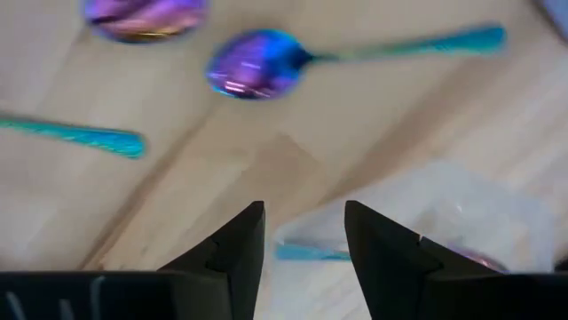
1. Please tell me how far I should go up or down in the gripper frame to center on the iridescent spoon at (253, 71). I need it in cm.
up by 4.6 cm
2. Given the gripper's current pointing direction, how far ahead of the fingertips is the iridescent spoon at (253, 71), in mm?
87 mm
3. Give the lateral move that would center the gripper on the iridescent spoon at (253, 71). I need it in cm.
left by 2.8 cm
